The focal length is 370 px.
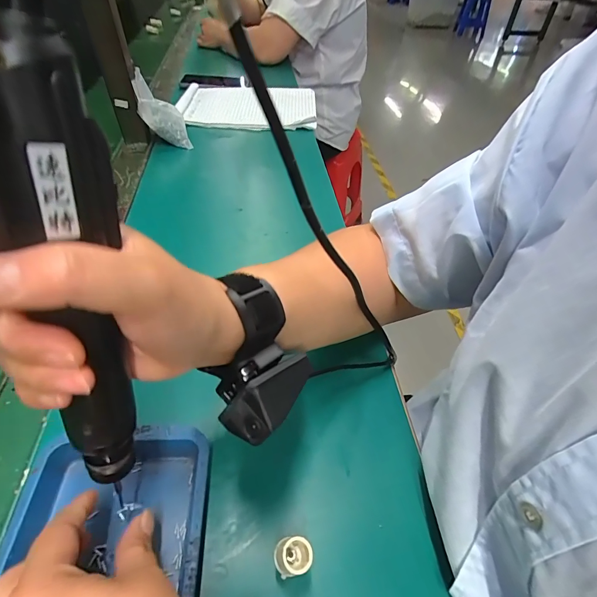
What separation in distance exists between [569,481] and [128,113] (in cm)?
71.2

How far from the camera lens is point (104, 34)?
515 millimetres

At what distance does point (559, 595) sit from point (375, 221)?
0.260 m

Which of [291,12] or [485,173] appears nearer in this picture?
[485,173]

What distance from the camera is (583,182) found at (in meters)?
0.202

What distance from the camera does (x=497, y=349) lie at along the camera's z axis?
204 mm

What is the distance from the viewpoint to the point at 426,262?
0.292 metres

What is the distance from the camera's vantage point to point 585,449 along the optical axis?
162 millimetres

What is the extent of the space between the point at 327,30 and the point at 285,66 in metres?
0.146

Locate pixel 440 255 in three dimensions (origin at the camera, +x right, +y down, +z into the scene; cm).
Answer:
(10.9, -3.3, 28.2)

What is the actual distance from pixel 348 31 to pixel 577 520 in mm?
1248

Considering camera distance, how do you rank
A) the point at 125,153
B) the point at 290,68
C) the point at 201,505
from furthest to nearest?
the point at 290,68 > the point at 125,153 > the point at 201,505

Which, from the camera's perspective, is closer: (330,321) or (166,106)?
(330,321)

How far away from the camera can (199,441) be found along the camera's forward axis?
0.277 meters

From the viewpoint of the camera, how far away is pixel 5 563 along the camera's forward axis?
21.9 centimetres

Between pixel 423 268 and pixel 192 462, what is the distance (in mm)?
239

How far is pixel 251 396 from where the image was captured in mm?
195

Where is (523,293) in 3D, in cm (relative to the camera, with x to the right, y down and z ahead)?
(12.4, -0.3, 20.2)

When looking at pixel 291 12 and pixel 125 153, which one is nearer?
pixel 125 153

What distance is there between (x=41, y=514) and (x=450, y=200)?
353mm

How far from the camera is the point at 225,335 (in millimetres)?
187

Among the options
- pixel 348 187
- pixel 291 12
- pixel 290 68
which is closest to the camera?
pixel 291 12

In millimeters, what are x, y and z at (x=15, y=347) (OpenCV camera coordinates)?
(-103, 18, 133)
